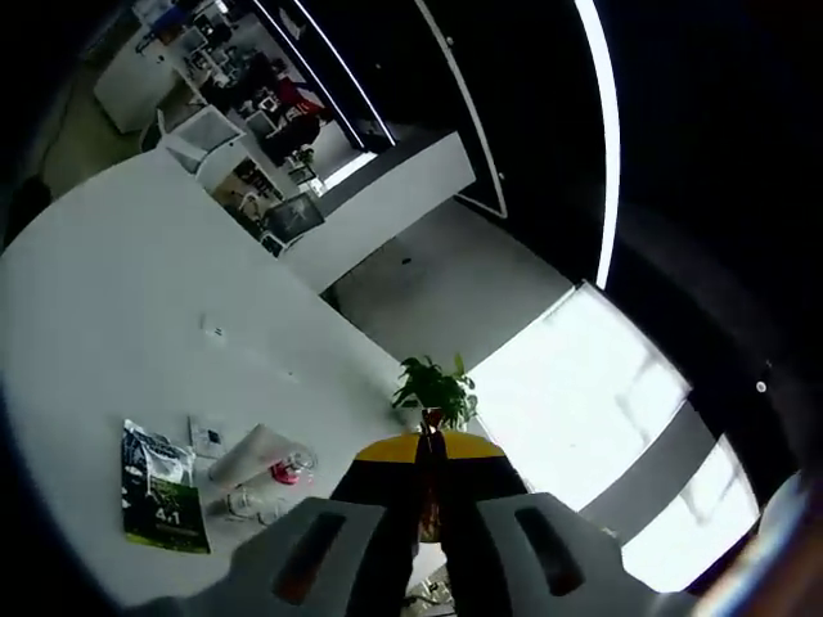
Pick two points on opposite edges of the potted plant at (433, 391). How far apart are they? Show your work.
Real size ≈ 30.8 cm
Opposite edges: (396, 391), (470, 391)
Size in pixels = 470 - 396 = 74 px
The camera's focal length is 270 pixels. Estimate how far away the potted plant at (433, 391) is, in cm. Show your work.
Depth = focal length * real size / size in pixels = 270 * 30.8 / 74 = 112.4 cm
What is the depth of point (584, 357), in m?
2.195
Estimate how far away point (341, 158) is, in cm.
486.8
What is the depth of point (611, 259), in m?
1.779
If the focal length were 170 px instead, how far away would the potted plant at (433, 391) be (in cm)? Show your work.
Depth = focal length * real size / size in pixels = 170 * 30.8 / 74 = 70.8 cm
